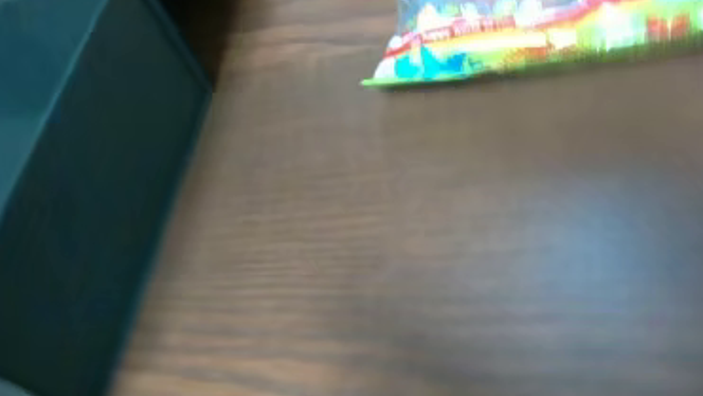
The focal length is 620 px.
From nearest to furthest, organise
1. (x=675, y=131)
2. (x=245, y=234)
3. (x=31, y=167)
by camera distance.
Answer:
(x=31, y=167) < (x=675, y=131) < (x=245, y=234)

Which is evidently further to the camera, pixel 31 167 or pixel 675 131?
pixel 675 131

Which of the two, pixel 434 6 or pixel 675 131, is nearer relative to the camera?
pixel 675 131

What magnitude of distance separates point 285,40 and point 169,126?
3.28 inches

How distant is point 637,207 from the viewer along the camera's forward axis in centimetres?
22.1

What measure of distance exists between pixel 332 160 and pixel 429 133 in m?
0.04

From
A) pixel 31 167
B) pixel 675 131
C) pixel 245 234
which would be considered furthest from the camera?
pixel 245 234

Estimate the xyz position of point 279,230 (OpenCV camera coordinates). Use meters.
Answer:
(-0.031, 0.014, 0.260)

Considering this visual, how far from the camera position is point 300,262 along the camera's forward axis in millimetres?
247

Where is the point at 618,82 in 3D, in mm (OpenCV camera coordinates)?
(104, -45, 255)

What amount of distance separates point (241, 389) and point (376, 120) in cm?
13.1

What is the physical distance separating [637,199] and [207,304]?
0.544 ft

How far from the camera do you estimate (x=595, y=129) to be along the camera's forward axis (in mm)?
245

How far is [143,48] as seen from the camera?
0.895 ft

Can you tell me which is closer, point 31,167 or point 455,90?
point 31,167

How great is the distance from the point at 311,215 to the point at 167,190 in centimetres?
7.6

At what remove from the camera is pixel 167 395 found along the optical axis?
0.23 meters

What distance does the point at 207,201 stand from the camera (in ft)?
0.92

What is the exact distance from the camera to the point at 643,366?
190 millimetres

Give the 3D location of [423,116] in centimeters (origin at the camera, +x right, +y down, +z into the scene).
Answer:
(3.0, -3.5, 27.4)

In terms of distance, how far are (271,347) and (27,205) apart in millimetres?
102

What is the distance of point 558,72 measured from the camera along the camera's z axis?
0.27 metres

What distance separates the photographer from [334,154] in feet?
0.91
